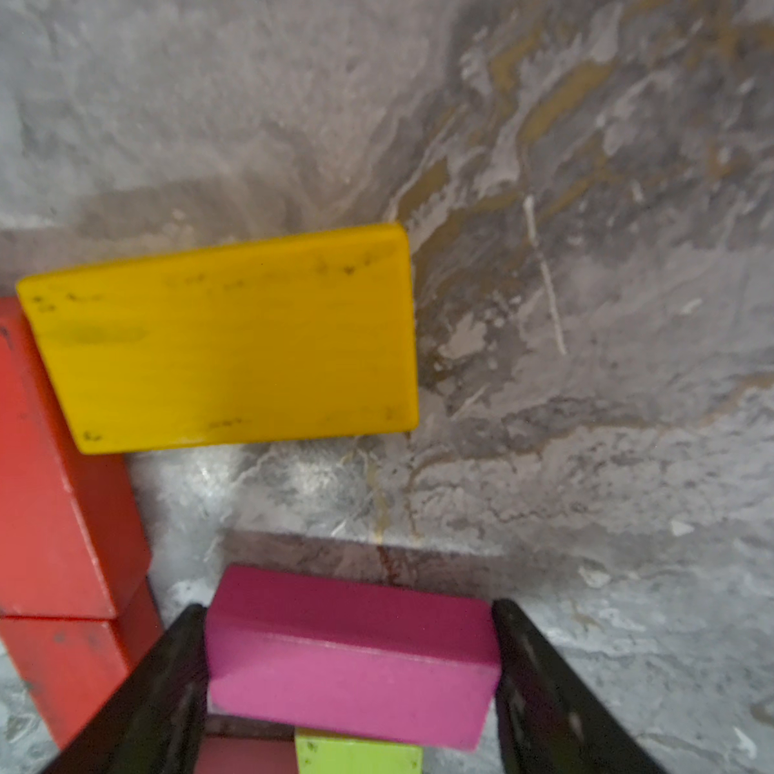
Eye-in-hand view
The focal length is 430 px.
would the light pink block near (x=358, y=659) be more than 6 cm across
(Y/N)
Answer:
N
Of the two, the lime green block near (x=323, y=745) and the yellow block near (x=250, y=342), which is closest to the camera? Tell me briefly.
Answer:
the yellow block
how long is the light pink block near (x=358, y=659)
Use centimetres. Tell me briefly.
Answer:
It measures roughly 5.8 cm.
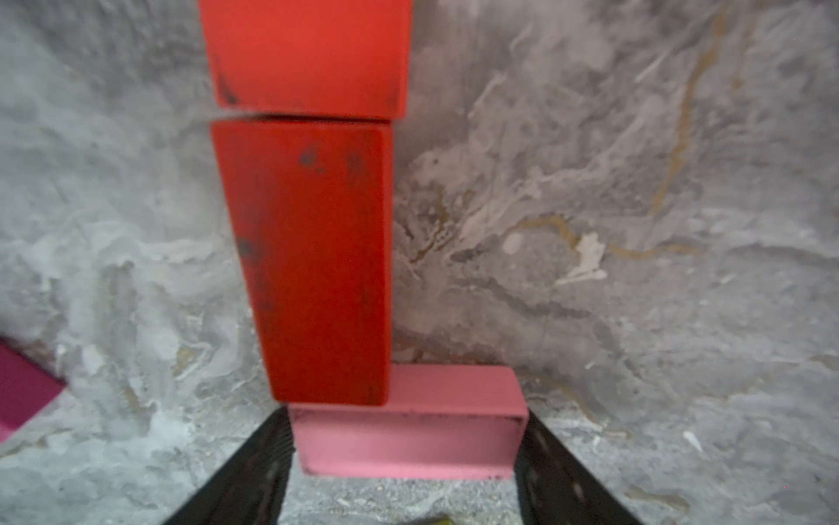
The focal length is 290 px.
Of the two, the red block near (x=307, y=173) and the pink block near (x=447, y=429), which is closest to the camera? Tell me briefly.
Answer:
the red block
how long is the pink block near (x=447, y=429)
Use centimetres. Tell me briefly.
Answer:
It measures roughly 6.0 cm.
